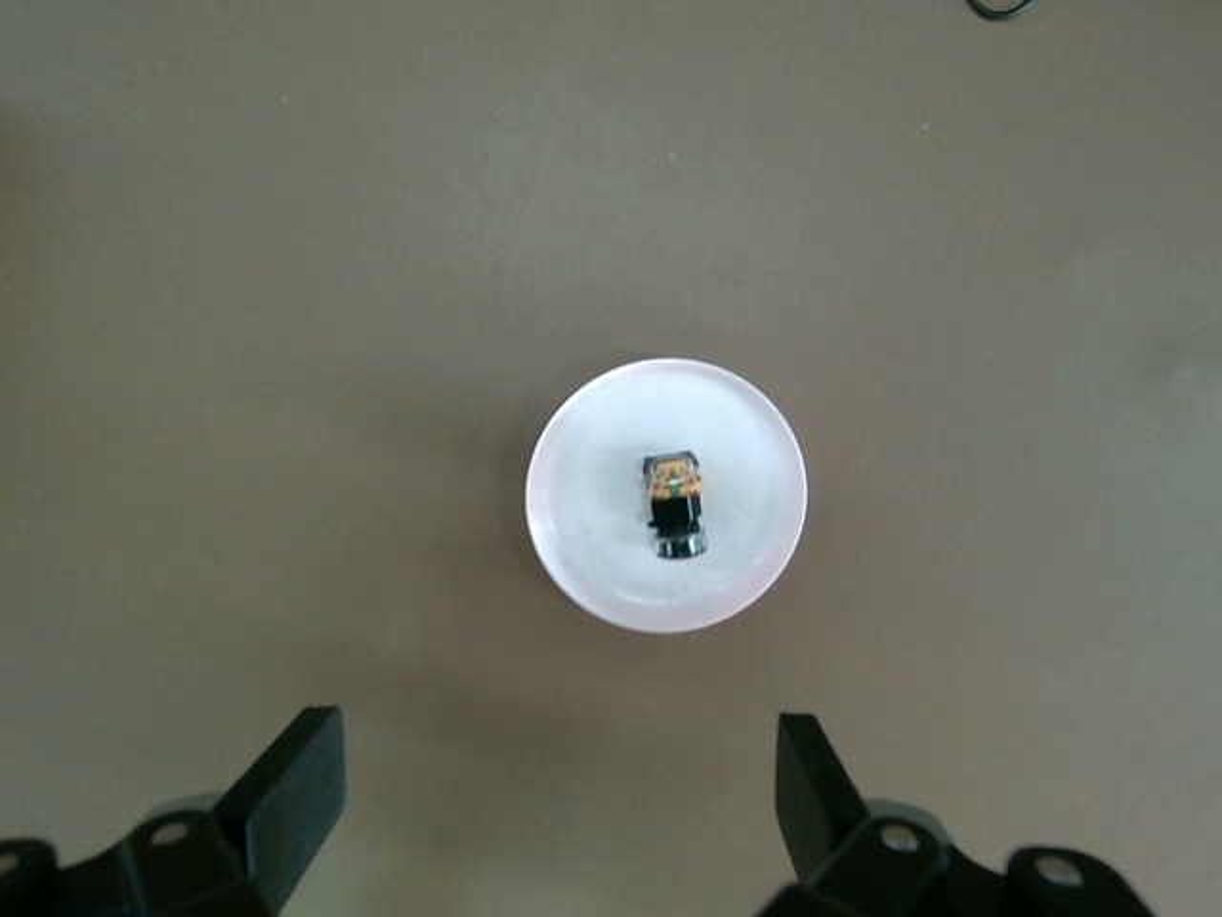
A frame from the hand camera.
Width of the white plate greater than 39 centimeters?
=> no
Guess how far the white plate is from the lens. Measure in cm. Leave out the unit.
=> 48.2
